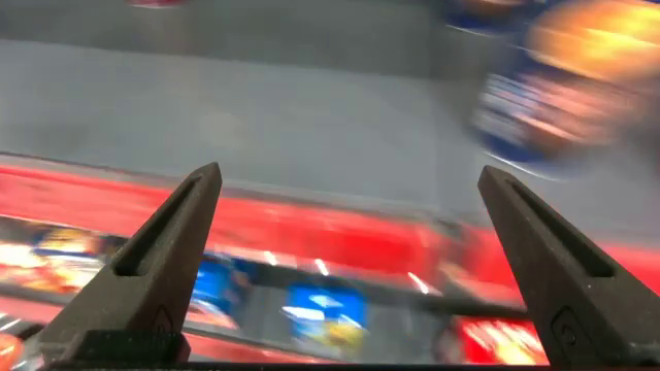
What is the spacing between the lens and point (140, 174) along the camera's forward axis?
22.2 cm

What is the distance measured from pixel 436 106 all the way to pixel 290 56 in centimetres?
13.4

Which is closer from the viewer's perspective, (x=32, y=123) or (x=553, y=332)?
(x=553, y=332)

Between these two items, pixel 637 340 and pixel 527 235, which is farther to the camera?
pixel 527 235

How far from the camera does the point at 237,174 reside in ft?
0.732

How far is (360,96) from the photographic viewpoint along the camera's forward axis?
0.267 meters

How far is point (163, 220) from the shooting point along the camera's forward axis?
91 millimetres

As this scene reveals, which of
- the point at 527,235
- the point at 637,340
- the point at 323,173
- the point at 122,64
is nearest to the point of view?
the point at 637,340

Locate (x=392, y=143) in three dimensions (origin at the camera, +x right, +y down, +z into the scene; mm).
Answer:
(45, -29, 239)

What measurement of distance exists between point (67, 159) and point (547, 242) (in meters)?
0.278

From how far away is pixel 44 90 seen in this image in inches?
10.70

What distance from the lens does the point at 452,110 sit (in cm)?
25.8

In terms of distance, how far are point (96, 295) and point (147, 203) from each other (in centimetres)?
17.1

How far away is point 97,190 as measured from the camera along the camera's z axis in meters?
0.224

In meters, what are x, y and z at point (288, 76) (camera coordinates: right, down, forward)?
(-0.034, -0.090, 0.280)

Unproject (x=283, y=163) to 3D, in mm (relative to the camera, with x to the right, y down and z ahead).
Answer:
(-31, -14, 229)

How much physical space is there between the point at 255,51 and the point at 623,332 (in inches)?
12.04

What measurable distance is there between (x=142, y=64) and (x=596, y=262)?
0.332 m

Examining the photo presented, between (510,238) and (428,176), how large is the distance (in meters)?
0.124

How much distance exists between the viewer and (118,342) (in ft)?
0.196

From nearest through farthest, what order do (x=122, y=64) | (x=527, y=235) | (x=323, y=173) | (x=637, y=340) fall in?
(x=637, y=340), (x=527, y=235), (x=323, y=173), (x=122, y=64)

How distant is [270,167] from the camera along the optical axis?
0.744 ft

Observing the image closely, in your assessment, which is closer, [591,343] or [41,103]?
[591,343]
